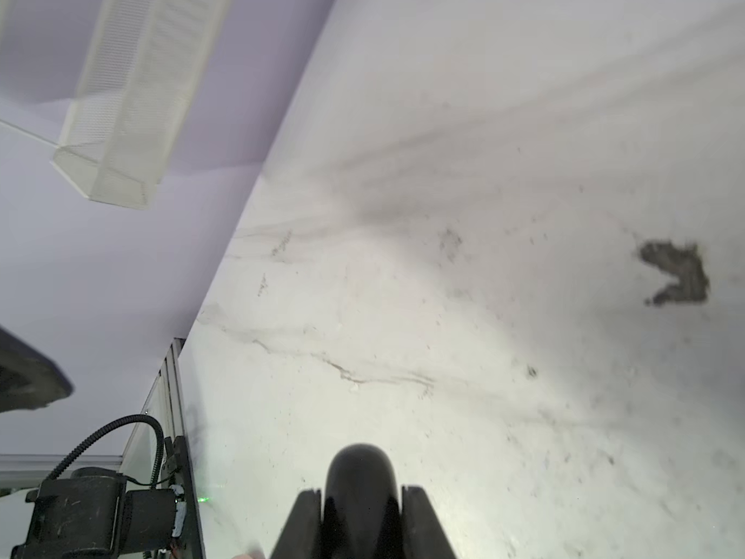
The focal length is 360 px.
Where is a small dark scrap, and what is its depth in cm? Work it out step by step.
Pixel: (679, 261)
Opposite edges: (671, 243), (675, 303)
Span in the image = √((675 − 671)² + (303 − 243)²) = 60 px
Actual span ≈ 2.5 cm
Distance from the camera = focal length × actual span ÷ span in the image = 360 × 2.5 ÷ 60 = 15.0 cm
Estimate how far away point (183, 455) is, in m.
0.500
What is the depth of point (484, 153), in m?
0.248
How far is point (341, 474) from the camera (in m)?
0.096
